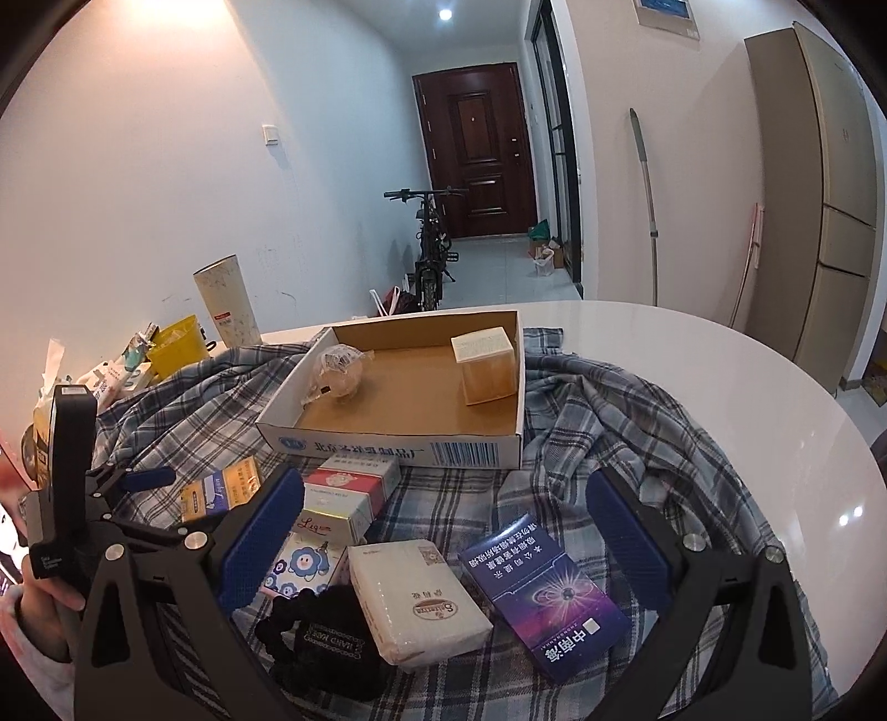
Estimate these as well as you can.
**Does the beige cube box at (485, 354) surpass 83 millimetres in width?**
Nope

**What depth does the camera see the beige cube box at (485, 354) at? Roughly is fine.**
The camera is 289 millimetres from the beige cube box at (485, 354).

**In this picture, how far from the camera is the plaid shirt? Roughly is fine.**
It's roughly 254 millimetres from the lens.

